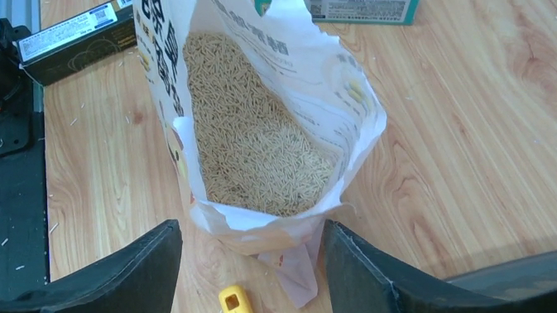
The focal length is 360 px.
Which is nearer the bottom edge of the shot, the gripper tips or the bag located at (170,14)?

the gripper tips

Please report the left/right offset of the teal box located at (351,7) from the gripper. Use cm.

12.0 cm right

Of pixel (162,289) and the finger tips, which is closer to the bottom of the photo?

pixel (162,289)

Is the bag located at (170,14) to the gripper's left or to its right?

left

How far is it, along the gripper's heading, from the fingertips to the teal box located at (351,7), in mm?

approximately 339 mm

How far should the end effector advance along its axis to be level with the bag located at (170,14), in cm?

approximately 7.7 cm

